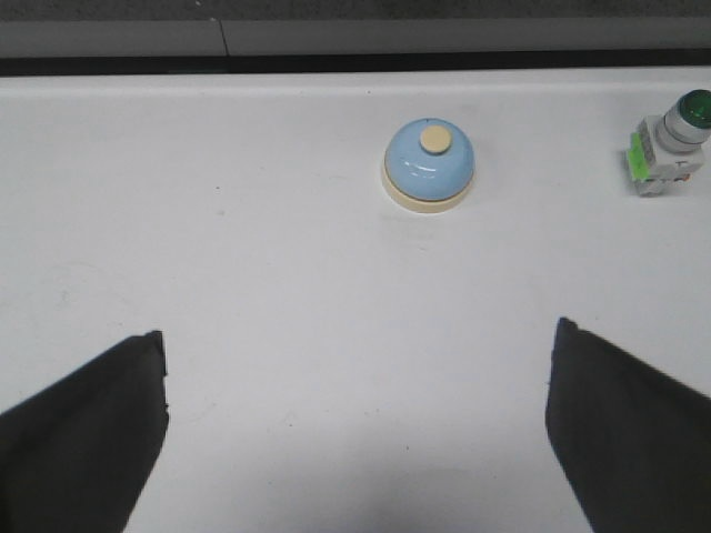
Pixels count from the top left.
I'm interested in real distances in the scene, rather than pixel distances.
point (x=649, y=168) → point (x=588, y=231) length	2.1 inches
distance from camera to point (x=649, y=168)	13.7 inches
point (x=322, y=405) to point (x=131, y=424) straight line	9.5 inches
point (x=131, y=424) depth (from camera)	3.4 inches
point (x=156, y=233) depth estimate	14.0 inches
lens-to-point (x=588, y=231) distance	14.4 inches
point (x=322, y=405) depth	12.5 inches
